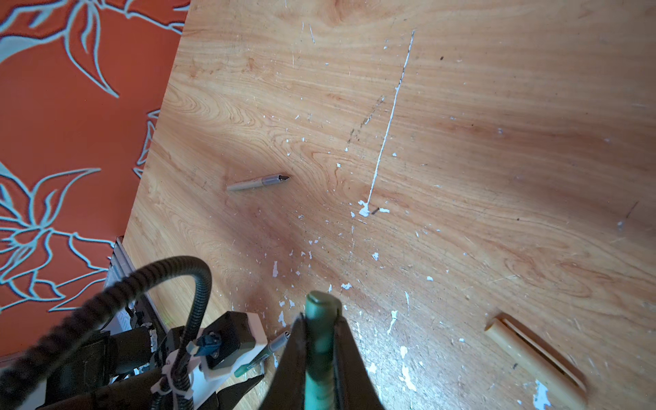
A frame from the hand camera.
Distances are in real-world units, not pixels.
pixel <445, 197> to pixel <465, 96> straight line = 84 mm
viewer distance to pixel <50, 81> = 433 mm
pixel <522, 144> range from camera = 176 mm
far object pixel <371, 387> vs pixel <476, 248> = Pixel <476, 248>
